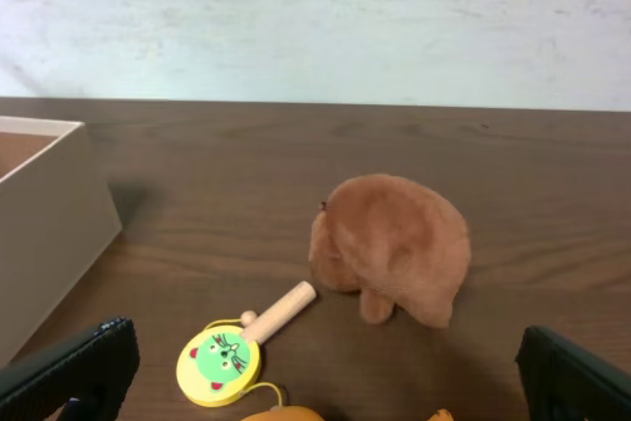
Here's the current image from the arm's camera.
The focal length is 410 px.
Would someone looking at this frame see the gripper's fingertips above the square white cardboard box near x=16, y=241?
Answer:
No.
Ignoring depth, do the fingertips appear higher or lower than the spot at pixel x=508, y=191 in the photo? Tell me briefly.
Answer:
The fingertips are lower in the photo.
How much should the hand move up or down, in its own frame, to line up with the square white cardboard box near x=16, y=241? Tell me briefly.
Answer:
It's 5.3 cm down.
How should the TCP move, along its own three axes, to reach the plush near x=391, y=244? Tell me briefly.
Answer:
Shift 3.9 cm right, 5.3 cm down and 14.2 cm forward.
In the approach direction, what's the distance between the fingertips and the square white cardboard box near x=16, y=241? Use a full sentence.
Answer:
The square white cardboard box near x=16, y=241 lies ahead of the gripper tips, along the gripper axis, by 14.3 cm.
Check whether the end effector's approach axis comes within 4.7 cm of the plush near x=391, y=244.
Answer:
No.
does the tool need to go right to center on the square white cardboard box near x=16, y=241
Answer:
No.
